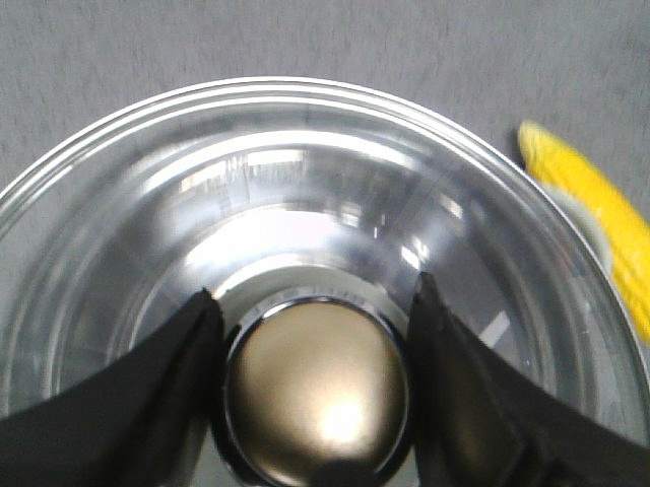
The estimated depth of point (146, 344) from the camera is 9cm.
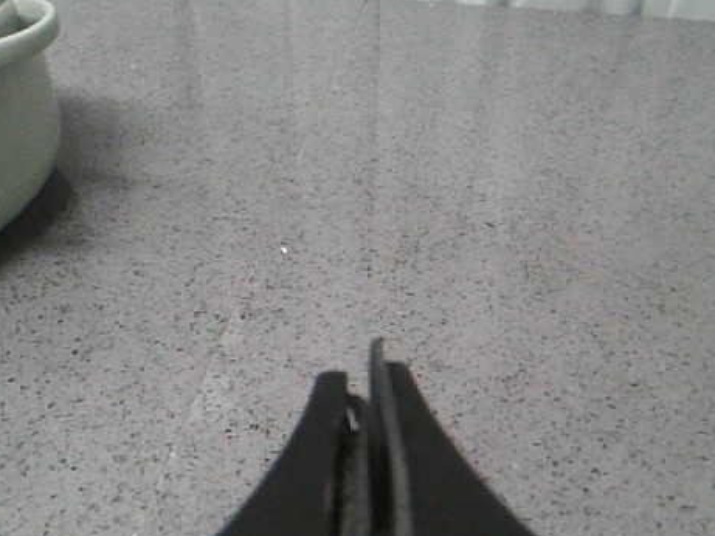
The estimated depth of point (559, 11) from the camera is 69cm.
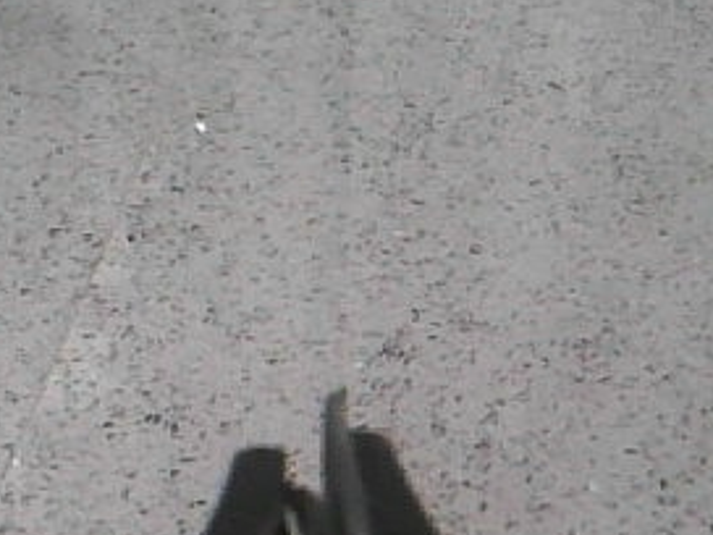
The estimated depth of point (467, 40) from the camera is 44cm.
